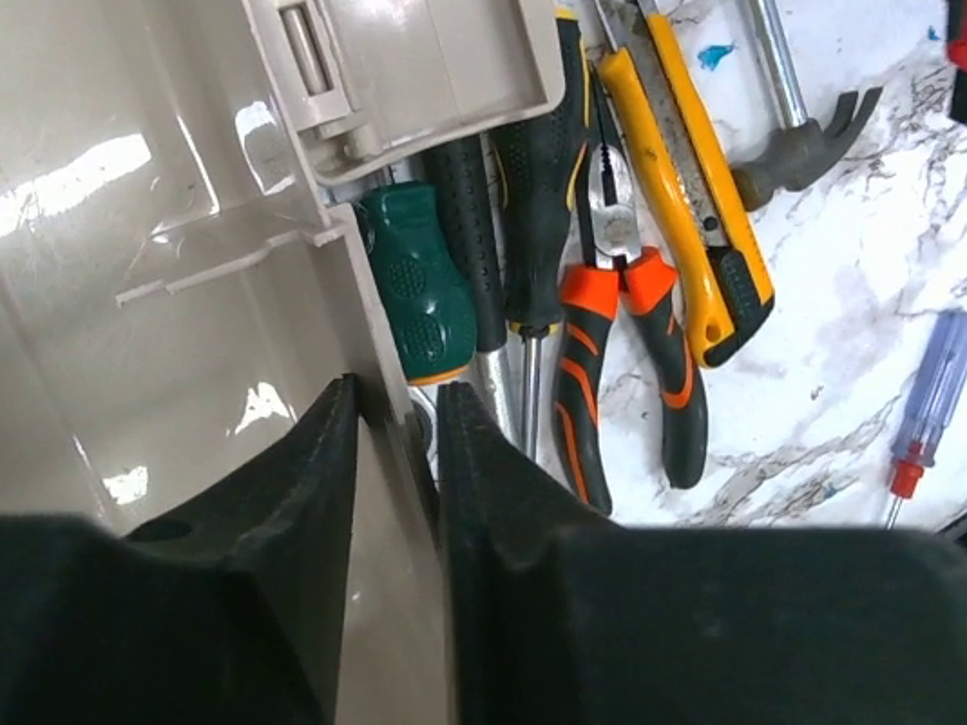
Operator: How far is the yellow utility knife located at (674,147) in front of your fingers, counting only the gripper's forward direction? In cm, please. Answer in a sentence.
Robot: Ignoring sideways offset, the yellow utility knife located at (674,147) is ahead of the fingertips along the gripper's pointing direction by 11.8 cm.
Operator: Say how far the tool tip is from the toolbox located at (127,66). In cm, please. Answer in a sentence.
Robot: The gap between the jaw tips and the toolbox located at (127,66) is about 12.6 cm.
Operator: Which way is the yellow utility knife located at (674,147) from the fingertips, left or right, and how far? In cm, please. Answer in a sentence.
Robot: I need to move sideways to line up with the yellow utility knife located at (674,147), and the move is 8.9 cm right.
